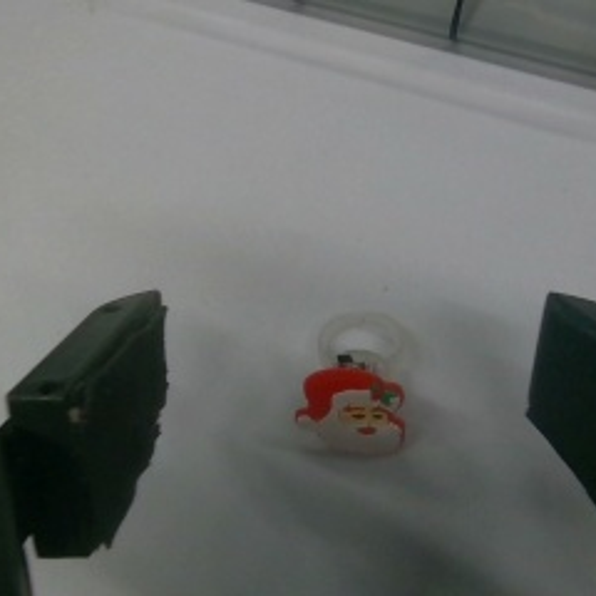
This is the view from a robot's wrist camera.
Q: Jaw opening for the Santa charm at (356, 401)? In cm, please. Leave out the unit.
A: 2.0
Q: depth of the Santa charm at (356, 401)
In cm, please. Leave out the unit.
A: 11.3
